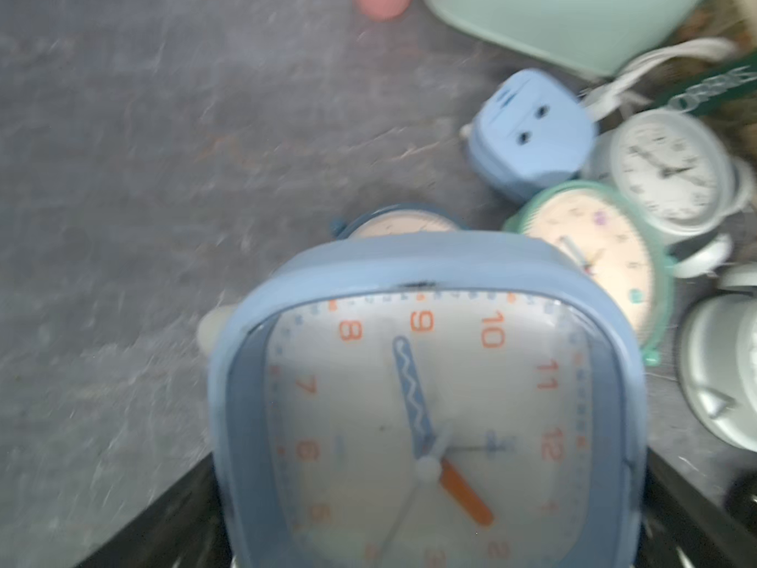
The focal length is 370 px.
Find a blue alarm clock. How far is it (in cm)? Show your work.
Location: (356, 436)
Edge pixels: (209, 399), (644, 399)
Apparent span = 644 - 209 = 435 px
Actual span: about 8.7 cm
Distance from the camera = focal length * actual span / apparent span = 370 * 8.7 / 435 = 7.4 cm
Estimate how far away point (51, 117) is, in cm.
27.4
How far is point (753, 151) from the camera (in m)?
0.34
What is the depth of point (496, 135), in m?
0.29
